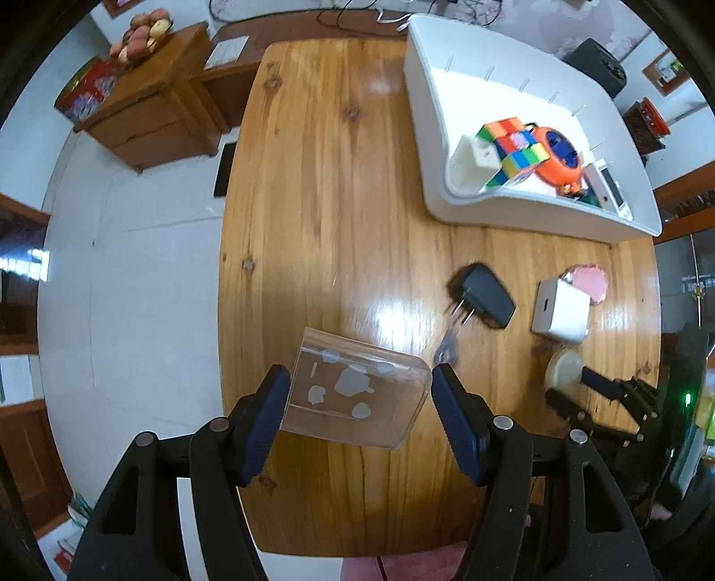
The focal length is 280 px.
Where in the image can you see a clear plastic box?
(353,393)

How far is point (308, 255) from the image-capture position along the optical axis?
0.225 m

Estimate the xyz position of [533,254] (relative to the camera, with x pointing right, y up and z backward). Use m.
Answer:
(0.178, 0.046, -0.237)

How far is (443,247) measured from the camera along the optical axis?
232mm

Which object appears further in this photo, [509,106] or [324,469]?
[509,106]

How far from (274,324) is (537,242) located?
0.883 ft

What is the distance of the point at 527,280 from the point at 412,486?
229 millimetres

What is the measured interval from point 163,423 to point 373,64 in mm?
1246

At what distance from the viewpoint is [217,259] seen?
86.2 centimetres

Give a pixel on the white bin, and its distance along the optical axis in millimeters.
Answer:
(514,210), 184 millimeters

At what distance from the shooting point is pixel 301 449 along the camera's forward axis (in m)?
0.211

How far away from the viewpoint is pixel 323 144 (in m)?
0.235

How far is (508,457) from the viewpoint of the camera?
2.07 inches

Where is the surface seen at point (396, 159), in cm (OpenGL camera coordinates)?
(3.6, 13.4, -23.7)

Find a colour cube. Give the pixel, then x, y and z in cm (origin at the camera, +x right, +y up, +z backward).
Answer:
(514,148), at (13.7, 13.3, -18.7)

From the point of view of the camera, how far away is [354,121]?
0.239 m

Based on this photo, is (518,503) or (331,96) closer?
(518,503)

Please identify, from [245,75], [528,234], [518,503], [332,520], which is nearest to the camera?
[518,503]

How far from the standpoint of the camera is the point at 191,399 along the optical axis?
0.819 metres

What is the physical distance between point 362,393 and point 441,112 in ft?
0.600

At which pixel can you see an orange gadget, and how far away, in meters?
(559, 157), 0.212 meters
